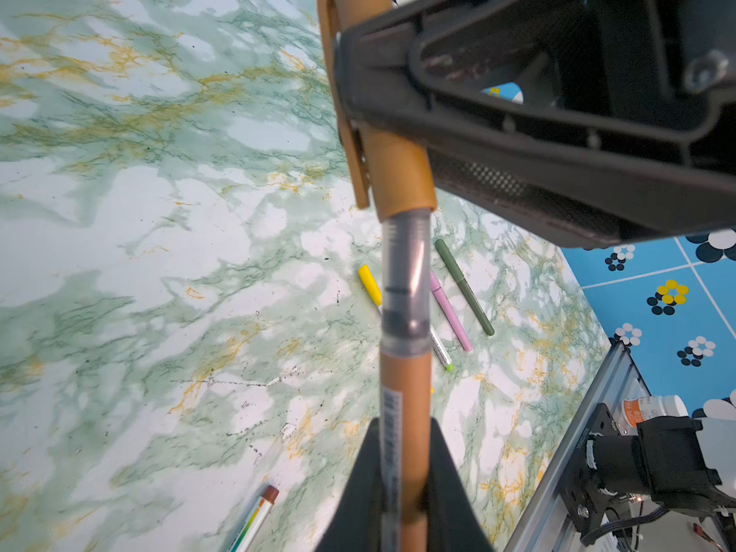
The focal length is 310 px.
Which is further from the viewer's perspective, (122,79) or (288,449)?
(122,79)

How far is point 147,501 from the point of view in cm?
20.3

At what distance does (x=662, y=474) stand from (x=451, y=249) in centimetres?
34.0

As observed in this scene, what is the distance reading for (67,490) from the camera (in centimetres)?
19.1

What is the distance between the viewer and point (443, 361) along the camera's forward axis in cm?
34.3

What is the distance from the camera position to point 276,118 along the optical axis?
0.344 m

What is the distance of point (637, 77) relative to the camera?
0.055 metres

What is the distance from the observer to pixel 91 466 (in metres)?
0.197

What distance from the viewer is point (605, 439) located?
15.89 inches

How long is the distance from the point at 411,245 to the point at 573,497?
1.551 feet

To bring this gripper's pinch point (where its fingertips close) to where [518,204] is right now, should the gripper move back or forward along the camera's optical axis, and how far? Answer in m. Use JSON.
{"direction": "back", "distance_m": 0.024}

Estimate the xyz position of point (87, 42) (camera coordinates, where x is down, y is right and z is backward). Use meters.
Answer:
(-0.179, -0.227, -0.270)

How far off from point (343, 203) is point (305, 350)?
15.9cm

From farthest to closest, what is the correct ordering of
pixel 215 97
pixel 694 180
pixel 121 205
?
pixel 215 97 → pixel 121 205 → pixel 694 180

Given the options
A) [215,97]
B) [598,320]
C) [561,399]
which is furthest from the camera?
[598,320]

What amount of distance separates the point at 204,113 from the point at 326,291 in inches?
7.62

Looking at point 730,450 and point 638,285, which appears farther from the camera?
point 638,285

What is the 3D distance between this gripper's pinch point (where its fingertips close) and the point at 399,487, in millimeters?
26

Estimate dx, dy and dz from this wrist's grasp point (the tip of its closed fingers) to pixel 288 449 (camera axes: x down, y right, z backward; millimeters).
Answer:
(74, -67, -148)

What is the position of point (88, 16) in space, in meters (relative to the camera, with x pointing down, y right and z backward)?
(-0.204, -0.233, -0.277)

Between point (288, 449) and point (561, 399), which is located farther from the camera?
point (561, 399)

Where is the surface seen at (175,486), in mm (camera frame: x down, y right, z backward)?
(117, -114, -210)

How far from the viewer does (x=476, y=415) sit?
1.137 ft

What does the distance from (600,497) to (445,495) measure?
0.479 metres

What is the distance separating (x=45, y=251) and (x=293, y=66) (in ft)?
1.001

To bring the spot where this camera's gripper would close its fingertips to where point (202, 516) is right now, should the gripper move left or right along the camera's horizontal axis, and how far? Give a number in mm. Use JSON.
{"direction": "left", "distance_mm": 109}

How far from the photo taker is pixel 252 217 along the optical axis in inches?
11.48
